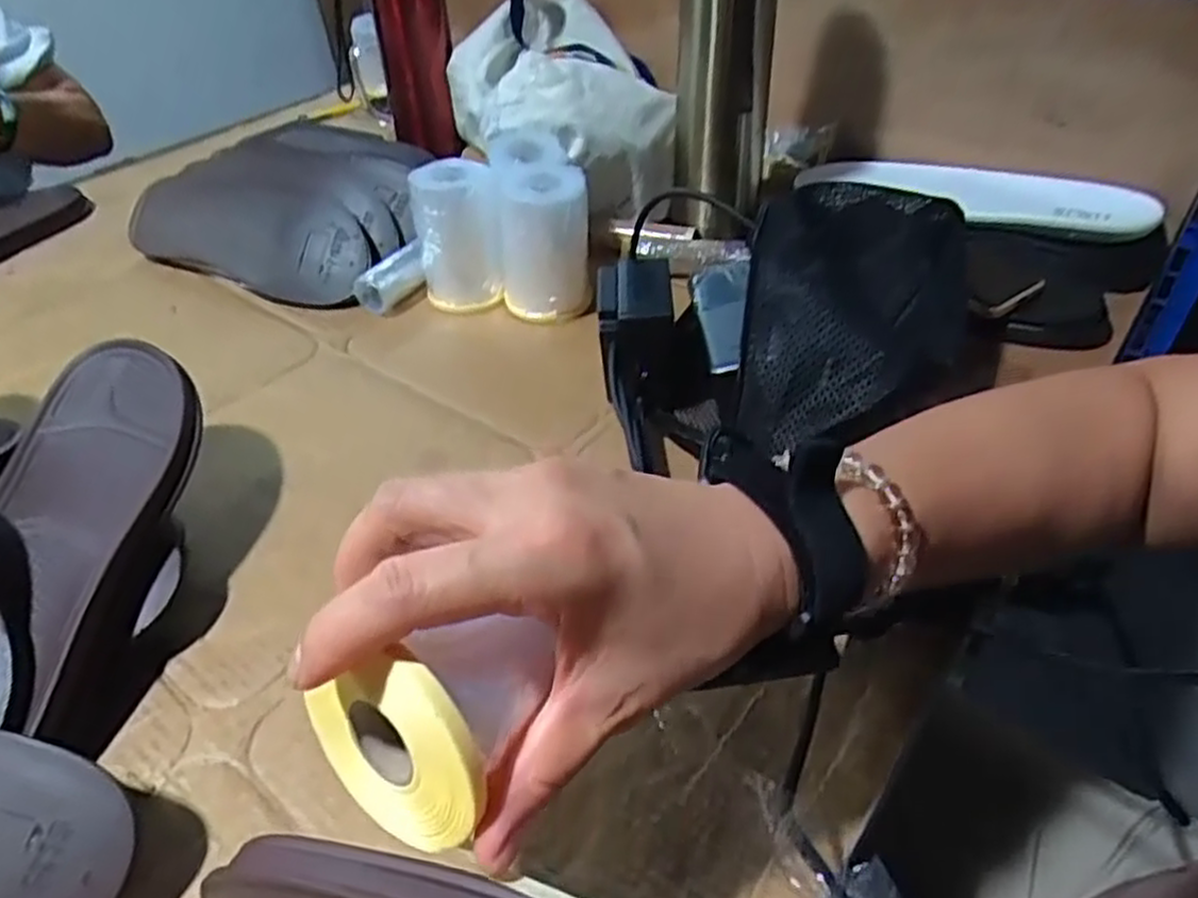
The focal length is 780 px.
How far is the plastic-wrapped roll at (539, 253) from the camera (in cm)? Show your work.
Endpoints: (541, 163), (548, 323)
Real span: about 12.8 cm
Span in pixels = sqrt((548 - 541)^2 + (323 - 163)^2) = 160 px
Distance from the camera = focal length * real span / span in pixels = 780 * 12.8 / 160 = 62.4 cm
